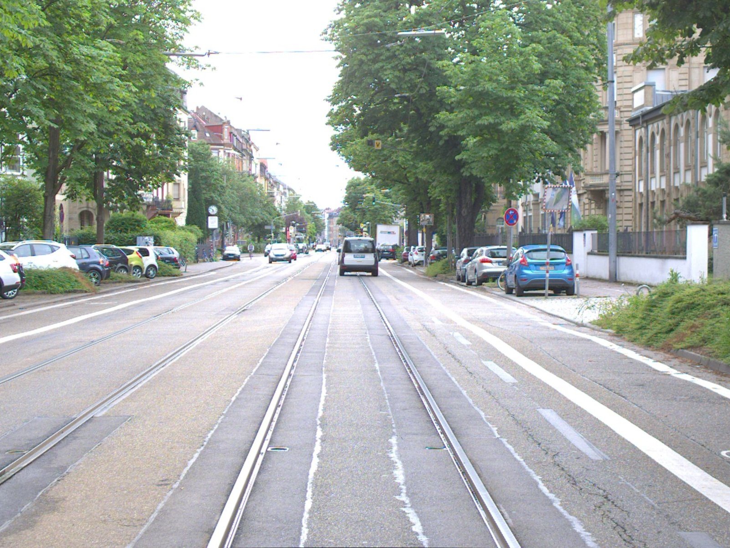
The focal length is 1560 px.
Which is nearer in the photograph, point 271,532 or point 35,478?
point 271,532

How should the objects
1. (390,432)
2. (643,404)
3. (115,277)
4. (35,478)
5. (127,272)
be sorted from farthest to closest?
1. (127,272)
2. (115,277)
3. (643,404)
4. (390,432)
5. (35,478)

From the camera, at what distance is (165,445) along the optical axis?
11.7m

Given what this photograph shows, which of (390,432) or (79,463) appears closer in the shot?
(79,463)

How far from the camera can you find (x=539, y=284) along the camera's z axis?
4436cm

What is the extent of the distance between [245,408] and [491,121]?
38086 millimetres

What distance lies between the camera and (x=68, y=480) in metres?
10.1

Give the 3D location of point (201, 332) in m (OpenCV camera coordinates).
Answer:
(-2.70, 0.96, 25.78)

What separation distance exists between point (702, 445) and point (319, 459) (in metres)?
3.19

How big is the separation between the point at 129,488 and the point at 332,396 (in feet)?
19.3

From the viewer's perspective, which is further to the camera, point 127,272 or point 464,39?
point 464,39

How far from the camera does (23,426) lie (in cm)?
1299

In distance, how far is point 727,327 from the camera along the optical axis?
22474mm

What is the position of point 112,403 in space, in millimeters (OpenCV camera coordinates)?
(-2391, 1217, 14818)

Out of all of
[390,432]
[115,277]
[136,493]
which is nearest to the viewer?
[136,493]

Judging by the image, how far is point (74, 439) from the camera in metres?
12.2

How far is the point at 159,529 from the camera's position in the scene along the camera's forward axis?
327 inches

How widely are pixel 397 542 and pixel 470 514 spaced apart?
3.18 feet

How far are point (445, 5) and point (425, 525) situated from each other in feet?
189

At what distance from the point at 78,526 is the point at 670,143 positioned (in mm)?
71766

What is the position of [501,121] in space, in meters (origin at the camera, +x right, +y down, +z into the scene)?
(4.47, -4.97, 51.31)

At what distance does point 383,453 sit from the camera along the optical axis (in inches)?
450

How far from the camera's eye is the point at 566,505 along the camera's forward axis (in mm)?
9268
